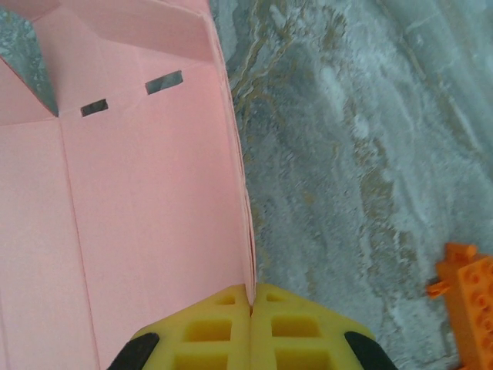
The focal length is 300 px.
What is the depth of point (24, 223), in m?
0.136
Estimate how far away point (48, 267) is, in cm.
13.6
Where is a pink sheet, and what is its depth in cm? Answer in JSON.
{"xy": [125, 223], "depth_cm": 13.9}
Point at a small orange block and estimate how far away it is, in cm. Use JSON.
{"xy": [466, 270], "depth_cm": 20.2}
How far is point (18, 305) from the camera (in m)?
0.135
